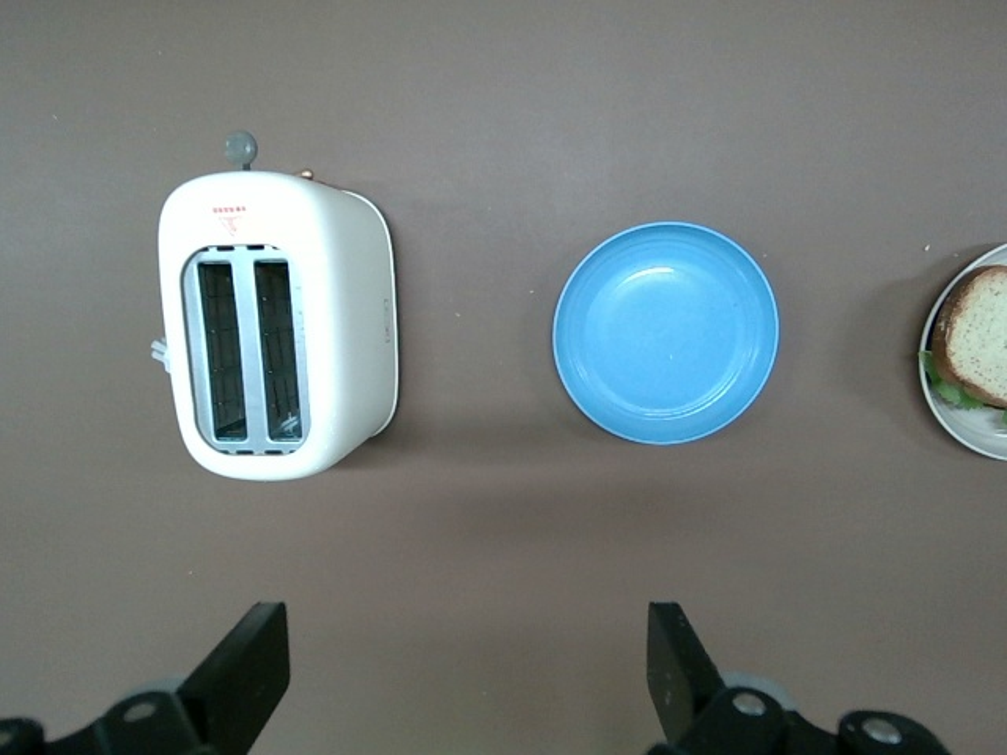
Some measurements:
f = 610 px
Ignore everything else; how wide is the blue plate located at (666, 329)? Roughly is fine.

Roughly 198mm

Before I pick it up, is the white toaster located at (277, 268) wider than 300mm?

No

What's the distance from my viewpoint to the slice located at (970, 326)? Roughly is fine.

Roughly 505mm

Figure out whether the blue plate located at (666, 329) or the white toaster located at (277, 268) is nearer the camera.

The white toaster

